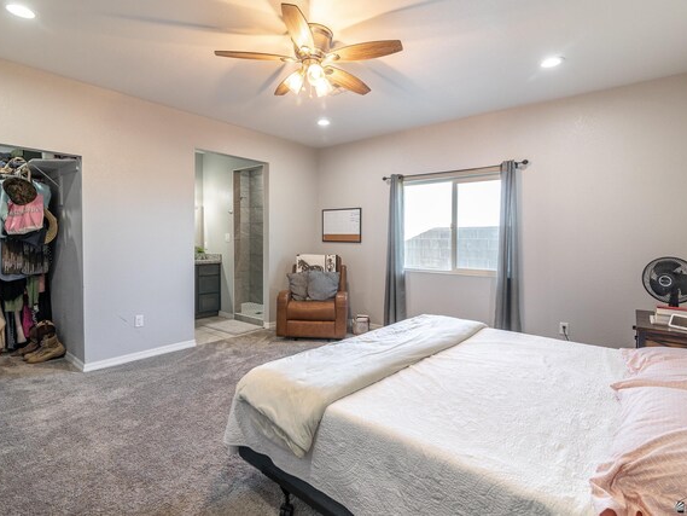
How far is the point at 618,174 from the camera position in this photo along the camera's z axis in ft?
11.0

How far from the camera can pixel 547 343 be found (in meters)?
2.35

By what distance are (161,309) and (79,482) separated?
7.14 feet

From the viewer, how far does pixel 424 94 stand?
3.47m

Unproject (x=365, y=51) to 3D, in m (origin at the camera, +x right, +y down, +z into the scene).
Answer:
(0.13, -1.25, 2.21)

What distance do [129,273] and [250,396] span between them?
2.60m

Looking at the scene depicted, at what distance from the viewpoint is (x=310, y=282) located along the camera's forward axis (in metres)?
4.58

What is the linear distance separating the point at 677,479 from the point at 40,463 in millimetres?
2782

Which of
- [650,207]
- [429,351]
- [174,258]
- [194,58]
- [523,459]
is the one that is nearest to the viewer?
[523,459]

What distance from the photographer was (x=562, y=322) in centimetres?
366

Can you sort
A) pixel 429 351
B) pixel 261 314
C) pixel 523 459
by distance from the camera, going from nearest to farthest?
pixel 523 459 → pixel 429 351 → pixel 261 314

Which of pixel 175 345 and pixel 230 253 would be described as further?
pixel 230 253

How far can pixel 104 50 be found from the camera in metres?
2.63

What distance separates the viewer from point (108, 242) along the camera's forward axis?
340cm

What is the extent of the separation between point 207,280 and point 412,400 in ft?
15.6

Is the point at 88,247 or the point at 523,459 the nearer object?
the point at 523,459

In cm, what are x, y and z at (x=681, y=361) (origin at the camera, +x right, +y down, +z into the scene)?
(153, 47, 170)

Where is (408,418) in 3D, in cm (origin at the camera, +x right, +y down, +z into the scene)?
(24, 60, 136)

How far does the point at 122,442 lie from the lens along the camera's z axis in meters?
2.19

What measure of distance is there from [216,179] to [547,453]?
19.1 ft

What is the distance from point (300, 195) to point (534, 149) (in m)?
3.03

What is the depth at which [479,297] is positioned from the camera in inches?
162

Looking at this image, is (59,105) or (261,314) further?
(261,314)
